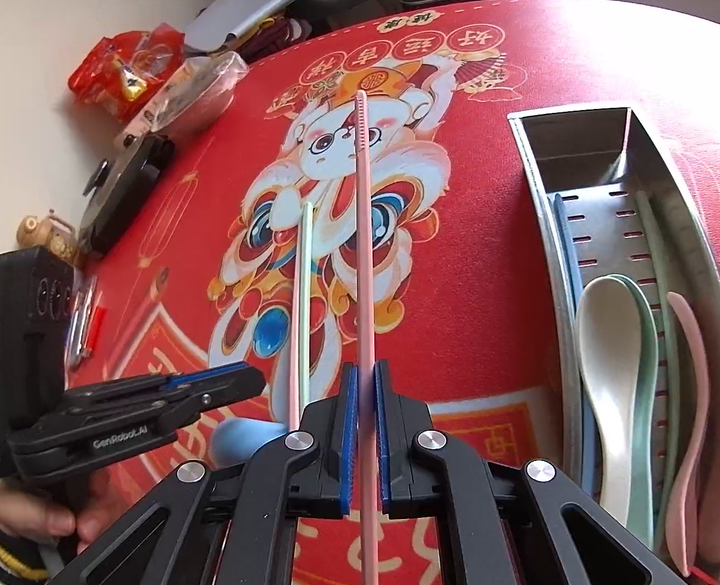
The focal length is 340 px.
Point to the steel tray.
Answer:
(717, 267)

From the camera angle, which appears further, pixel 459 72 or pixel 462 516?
pixel 459 72

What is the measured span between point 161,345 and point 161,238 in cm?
17.0

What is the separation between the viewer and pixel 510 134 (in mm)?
229

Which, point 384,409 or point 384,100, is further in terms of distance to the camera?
point 384,100

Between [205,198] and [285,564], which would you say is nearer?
[285,564]

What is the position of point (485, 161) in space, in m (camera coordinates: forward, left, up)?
(0.229, -0.092, 0.096)

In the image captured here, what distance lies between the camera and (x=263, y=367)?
9.48 inches

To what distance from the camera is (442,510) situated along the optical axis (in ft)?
0.21

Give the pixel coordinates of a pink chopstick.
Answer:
(362,267)

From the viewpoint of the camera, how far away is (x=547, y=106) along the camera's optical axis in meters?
0.22

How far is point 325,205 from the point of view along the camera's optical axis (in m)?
0.28

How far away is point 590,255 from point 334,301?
168 millimetres

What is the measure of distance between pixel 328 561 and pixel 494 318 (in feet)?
0.58

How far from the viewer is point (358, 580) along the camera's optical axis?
0.15m

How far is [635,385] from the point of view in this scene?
12.1 centimetres

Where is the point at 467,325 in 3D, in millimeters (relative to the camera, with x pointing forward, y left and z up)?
(189, -61, -19)

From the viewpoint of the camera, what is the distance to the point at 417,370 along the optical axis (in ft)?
0.63

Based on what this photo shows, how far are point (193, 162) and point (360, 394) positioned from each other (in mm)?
494
